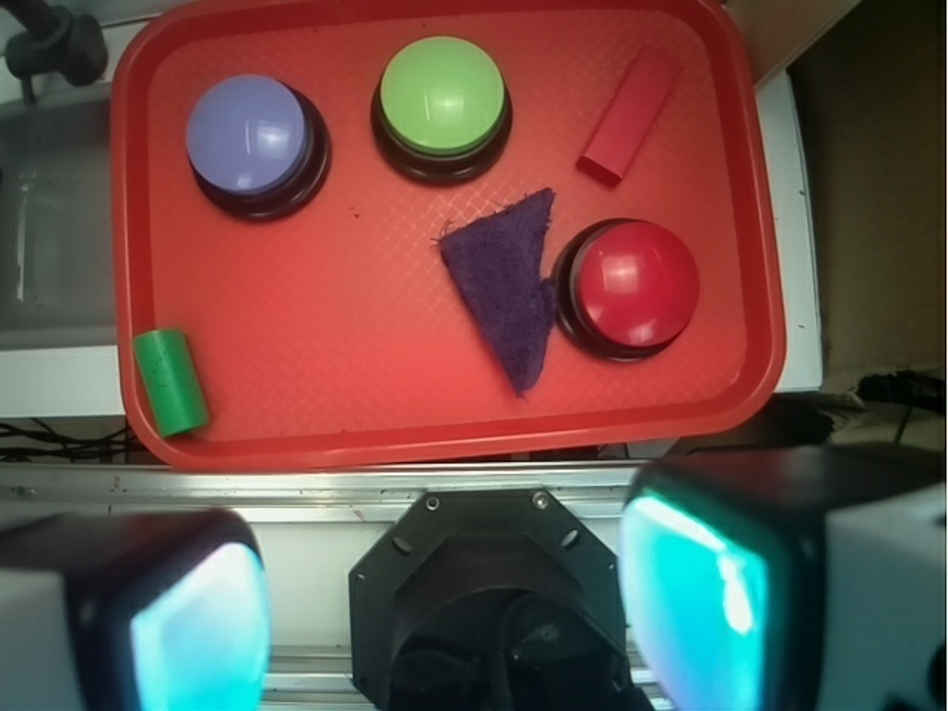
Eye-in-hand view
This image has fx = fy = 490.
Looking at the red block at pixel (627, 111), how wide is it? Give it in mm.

About 30 millimeters.

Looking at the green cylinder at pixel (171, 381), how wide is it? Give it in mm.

About 29 millimeters.

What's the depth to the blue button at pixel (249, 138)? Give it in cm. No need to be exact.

About 27 centimeters.

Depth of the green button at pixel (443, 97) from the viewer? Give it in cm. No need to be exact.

About 27 centimeters.

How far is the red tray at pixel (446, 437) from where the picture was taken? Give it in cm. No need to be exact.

About 30 centimeters.

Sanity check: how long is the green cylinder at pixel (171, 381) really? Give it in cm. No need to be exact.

About 6 centimeters.

